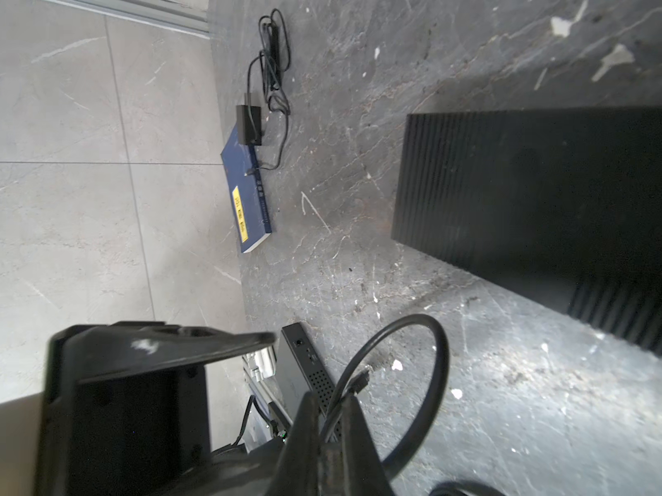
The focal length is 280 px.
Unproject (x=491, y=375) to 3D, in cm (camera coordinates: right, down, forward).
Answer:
(9.0, 6.6, 15.3)

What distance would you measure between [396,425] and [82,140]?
706 millimetres

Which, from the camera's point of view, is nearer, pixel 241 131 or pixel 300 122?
pixel 300 122

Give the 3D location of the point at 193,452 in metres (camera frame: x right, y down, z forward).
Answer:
(-0.074, 0.104, 0.151)

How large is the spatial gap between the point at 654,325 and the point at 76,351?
0.677 feet

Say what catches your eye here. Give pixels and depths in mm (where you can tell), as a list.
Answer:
- black cable [438, 356]
- switch [301, 369]: 324 mm

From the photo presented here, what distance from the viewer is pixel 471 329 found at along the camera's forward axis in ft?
0.53

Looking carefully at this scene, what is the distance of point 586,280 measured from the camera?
0.304 ft

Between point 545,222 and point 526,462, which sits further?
point 526,462

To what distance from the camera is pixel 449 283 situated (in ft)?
0.55

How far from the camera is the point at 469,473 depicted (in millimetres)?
174

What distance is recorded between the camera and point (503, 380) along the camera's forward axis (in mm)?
148

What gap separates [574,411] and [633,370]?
3.1 centimetres

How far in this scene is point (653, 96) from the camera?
9.2 cm

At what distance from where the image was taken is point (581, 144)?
89 millimetres

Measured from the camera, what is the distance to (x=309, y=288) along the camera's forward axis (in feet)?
1.10

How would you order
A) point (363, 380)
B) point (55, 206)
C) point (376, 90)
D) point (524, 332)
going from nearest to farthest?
point (524, 332), point (376, 90), point (363, 380), point (55, 206)

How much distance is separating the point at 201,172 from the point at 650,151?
714 millimetres
